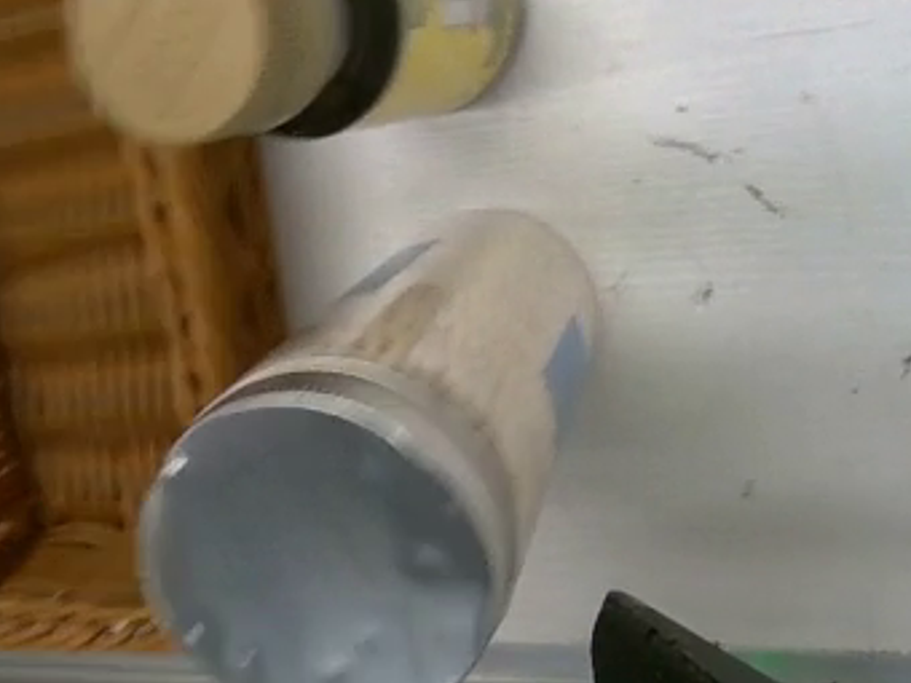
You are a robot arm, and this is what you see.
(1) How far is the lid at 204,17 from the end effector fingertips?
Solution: Around 79 millimetres
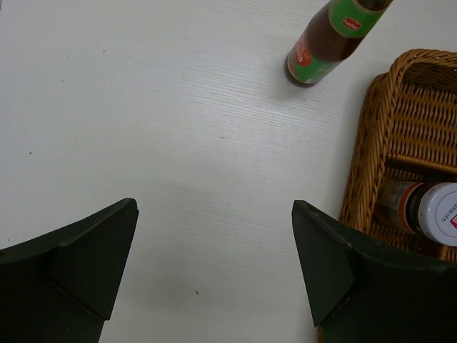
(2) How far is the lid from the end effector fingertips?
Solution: Around 240 millimetres
